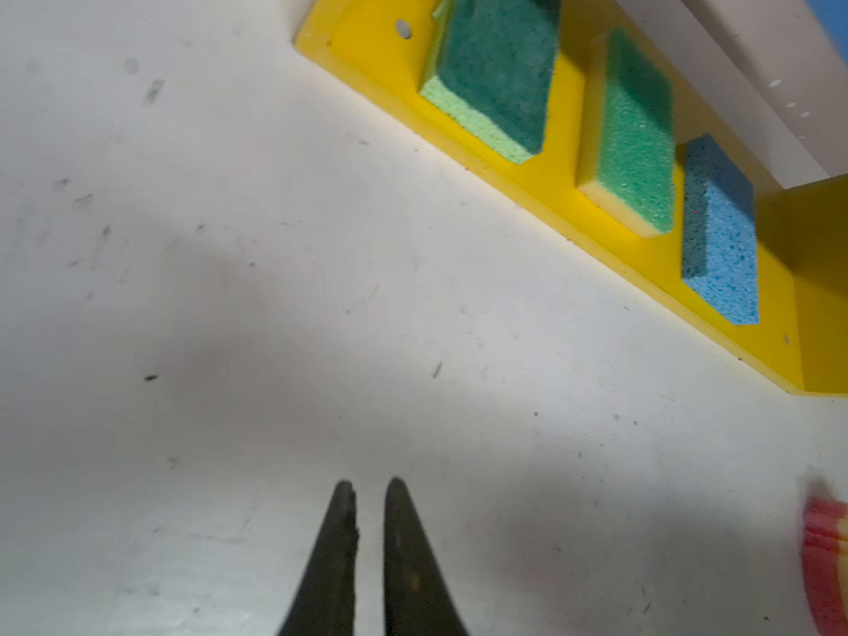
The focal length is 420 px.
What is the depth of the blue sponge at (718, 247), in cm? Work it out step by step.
Physical span ≈ 12.9 cm
Endpoints: (714, 141), (721, 315)
Span in the image = √((721 - 714)² + (315 - 141)²) = 174 px
Distance from the camera = focal length × physical span / span in the image = 420 × 12.9 / 174 = 31.1 cm
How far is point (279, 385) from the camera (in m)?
0.157
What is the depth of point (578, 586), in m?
0.211
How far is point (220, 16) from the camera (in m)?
0.172
